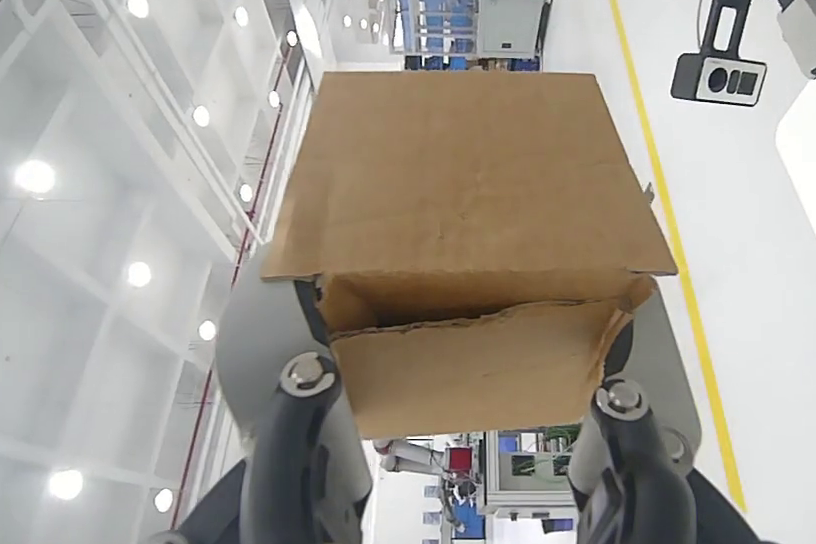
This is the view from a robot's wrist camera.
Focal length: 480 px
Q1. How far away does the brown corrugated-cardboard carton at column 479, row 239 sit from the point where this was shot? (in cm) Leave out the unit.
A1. 9.8

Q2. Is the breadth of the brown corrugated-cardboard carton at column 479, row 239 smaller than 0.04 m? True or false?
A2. false

